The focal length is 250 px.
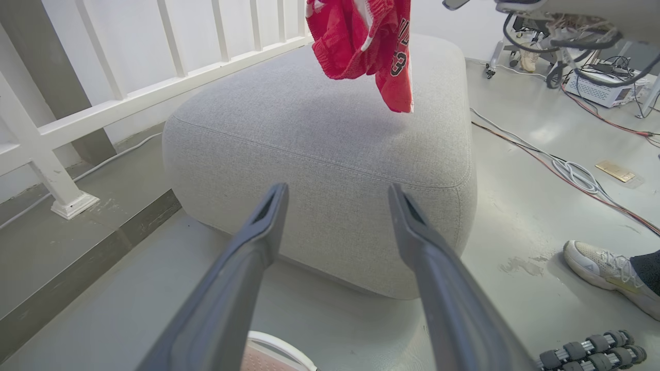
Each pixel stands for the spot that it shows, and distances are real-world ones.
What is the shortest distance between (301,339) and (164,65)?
0.967 metres

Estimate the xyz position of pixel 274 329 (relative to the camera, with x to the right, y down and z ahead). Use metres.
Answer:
(-0.103, 0.280, 0.459)

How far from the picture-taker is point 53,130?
465 mm

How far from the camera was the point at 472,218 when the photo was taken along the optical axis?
0.344 metres

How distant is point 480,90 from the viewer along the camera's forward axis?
157.4cm

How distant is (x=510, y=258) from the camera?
61.0 centimetres

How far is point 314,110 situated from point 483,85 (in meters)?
1.729

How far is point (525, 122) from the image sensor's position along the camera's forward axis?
1.252 m

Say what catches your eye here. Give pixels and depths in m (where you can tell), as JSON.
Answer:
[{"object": "jersey", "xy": [365, 47]}, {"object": "white railing", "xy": [169, 83], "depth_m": 0.674}, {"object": "black ribbed roller", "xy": [587, 350], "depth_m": 0.289}]

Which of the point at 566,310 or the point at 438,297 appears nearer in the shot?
the point at 438,297

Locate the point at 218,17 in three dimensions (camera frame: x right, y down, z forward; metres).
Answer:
(-0.343, -0.495, 0.759)

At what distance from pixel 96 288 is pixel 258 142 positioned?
0.469 meters

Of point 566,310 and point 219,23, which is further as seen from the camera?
point 219,23

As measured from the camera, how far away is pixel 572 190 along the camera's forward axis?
843mm

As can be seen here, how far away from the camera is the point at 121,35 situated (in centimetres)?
71.7

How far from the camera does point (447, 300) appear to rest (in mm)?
64

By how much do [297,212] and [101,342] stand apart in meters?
0.423

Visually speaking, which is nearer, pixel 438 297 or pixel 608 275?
pixel 438 297
